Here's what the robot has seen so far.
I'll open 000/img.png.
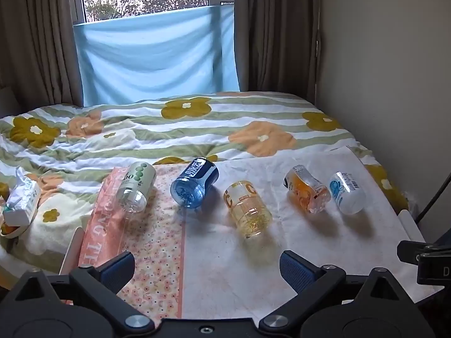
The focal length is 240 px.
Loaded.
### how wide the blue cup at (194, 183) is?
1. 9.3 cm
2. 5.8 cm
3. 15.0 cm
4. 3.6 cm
2

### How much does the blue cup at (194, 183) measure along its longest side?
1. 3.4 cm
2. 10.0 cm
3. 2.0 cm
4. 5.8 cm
2

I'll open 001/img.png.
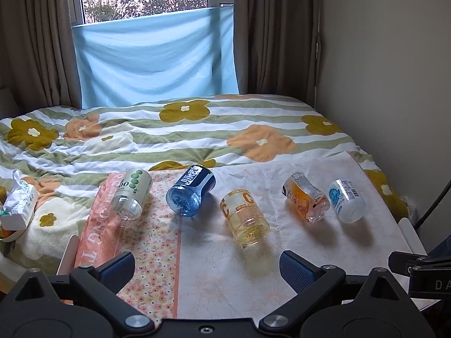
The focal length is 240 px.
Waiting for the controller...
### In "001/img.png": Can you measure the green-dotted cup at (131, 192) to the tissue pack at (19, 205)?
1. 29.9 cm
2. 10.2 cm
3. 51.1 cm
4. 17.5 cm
3

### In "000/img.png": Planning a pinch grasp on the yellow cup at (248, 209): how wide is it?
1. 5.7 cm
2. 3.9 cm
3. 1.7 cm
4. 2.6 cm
1

